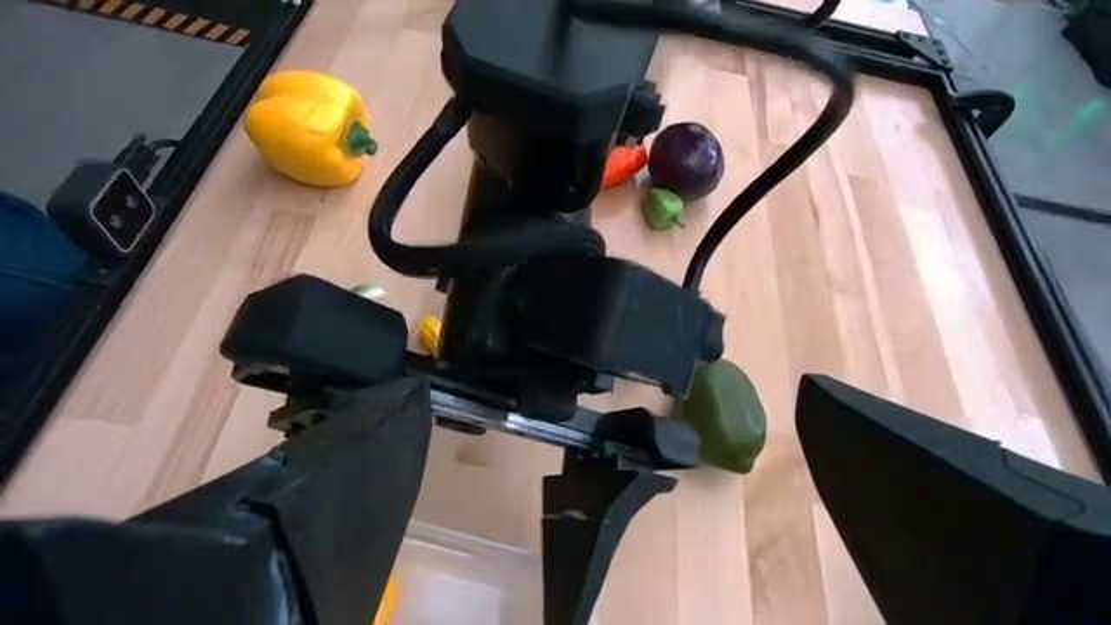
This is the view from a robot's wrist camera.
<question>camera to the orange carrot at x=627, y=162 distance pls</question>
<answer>roughly 19.1 in</answer>
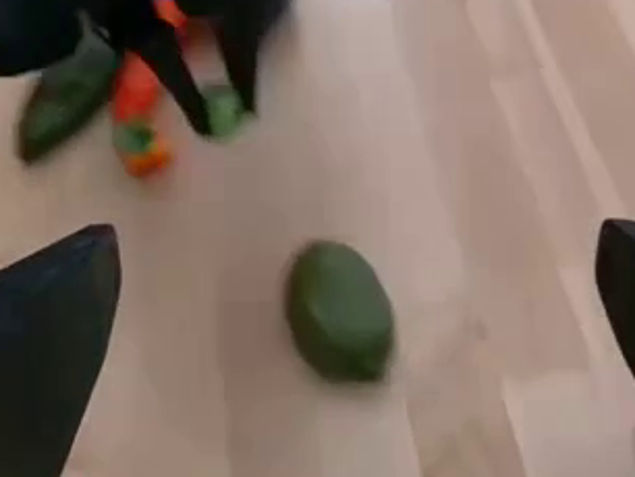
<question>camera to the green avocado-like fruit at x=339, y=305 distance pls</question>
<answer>roughly 12.8 in</answer>
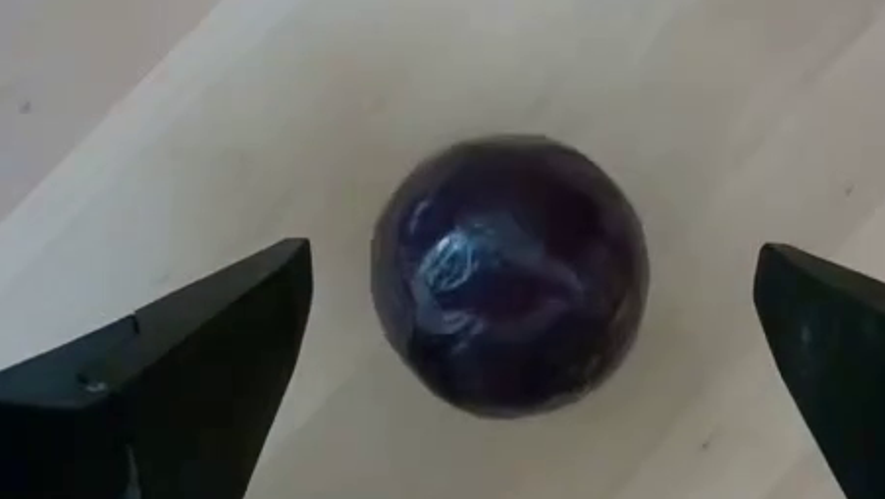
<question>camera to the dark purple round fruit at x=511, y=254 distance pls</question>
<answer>roughly 5.2 in</answer>
